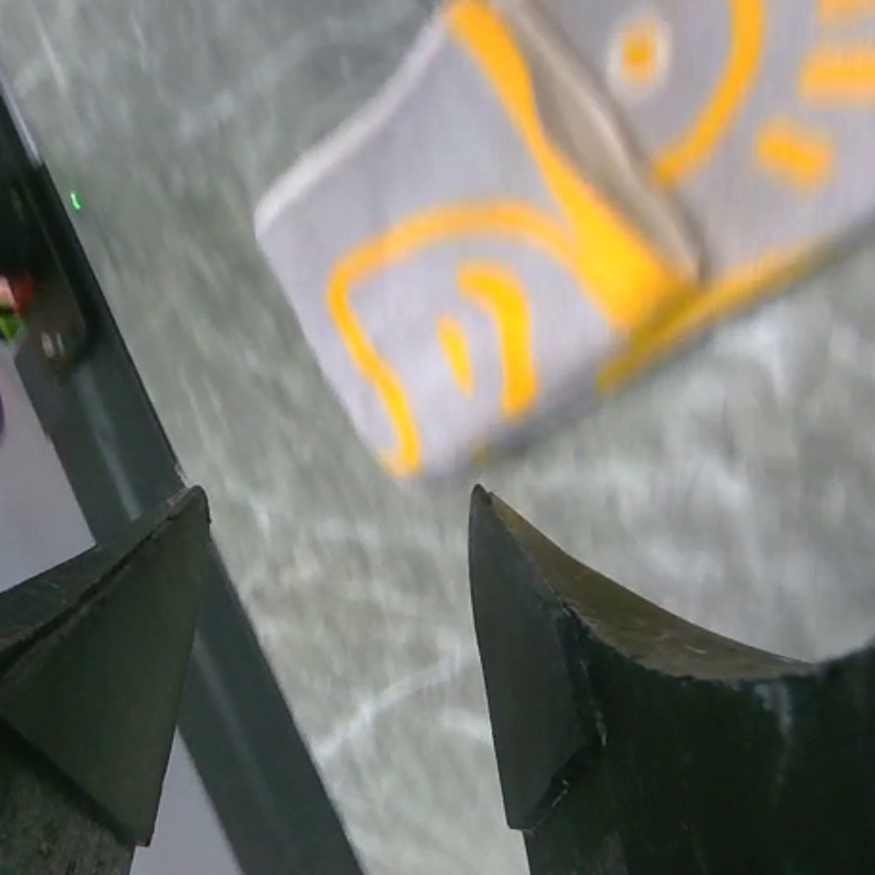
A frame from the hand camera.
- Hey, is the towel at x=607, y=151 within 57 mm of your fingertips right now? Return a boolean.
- false
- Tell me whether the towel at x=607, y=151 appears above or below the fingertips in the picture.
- above
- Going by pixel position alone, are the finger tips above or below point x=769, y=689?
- above
